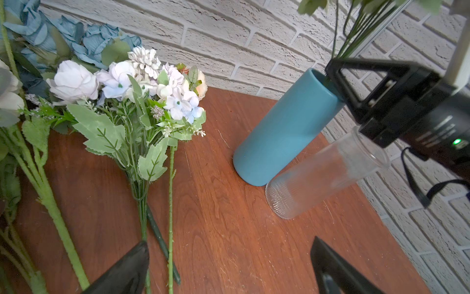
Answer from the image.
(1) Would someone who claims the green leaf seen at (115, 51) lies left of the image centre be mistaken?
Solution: No.
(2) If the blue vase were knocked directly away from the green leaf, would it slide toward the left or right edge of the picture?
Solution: Right.
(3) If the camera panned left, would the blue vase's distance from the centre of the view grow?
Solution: Yes.
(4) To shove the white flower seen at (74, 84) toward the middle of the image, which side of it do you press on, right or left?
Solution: Left.
